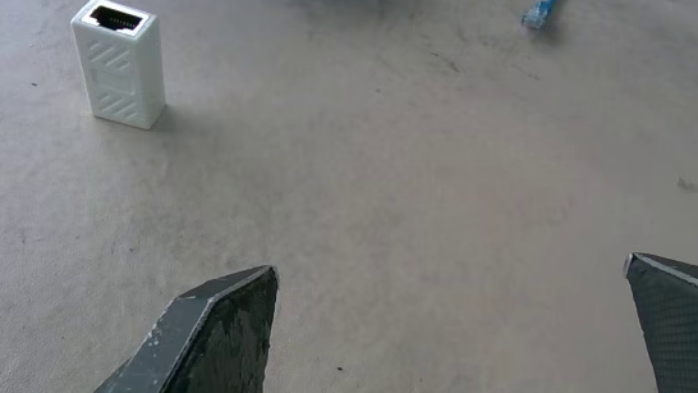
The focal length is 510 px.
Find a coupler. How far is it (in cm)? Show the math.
Location: (122, 60)
Endpoints: (113, 1), (122, 123)
Span in the image = √((122 − 113)² + (123 − 1)²) = 122 px
True span ≈ 4.2 cm
Depth = focal length × true span / span in the image = 510 × 4.2 / 122 = 17.6 cm
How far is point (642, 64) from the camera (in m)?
0.328
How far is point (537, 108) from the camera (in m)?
0.268
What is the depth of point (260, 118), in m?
0.210
